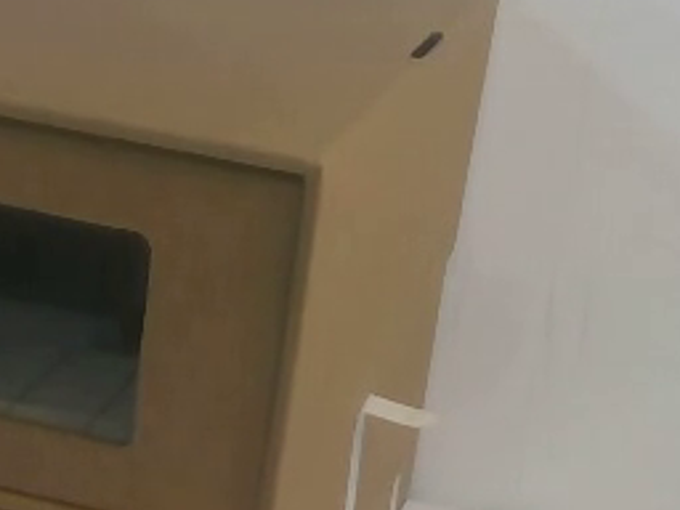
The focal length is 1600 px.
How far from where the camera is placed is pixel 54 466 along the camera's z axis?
1.716ft

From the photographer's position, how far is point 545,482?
34.28 inches

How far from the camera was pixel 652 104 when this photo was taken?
800 millimetres

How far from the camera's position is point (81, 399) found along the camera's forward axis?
526 millimetres

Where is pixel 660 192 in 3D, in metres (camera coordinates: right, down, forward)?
(0.159, -0.031, 0.811)

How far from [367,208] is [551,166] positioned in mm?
286

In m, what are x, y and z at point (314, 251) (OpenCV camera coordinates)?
(-0.008, -0.001, 0.480)

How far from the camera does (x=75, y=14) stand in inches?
23.94

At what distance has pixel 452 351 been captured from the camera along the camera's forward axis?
2.830ft

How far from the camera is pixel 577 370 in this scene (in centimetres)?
84.8

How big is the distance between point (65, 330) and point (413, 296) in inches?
9.04

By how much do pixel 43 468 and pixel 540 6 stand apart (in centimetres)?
39.1

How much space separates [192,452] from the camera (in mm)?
508

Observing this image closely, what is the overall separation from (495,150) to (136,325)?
0.35 meters

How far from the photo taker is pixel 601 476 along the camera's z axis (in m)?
0.86

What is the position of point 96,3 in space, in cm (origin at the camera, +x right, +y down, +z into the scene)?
(-9.6, -9.9, 63.3)

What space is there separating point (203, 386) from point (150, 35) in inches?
6.16

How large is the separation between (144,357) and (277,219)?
0.07 meters
